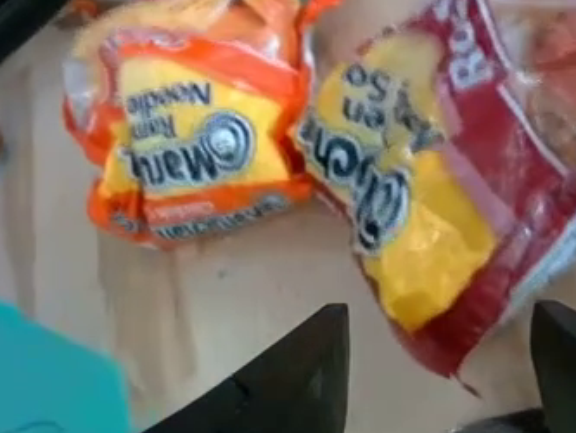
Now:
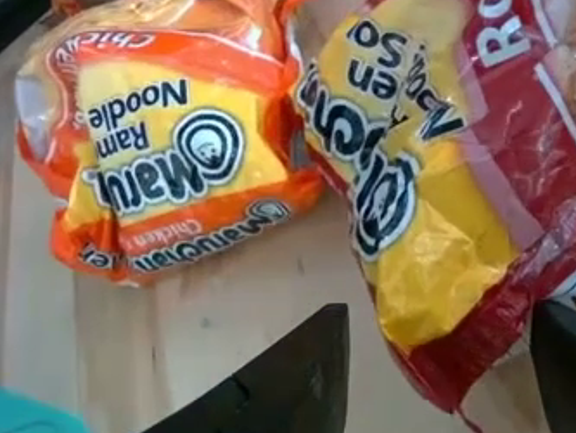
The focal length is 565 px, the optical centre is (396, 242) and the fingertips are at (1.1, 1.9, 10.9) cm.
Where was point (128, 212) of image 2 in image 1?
[154, 188]
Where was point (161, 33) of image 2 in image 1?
[193, 38]
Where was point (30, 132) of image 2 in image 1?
[74, 106]
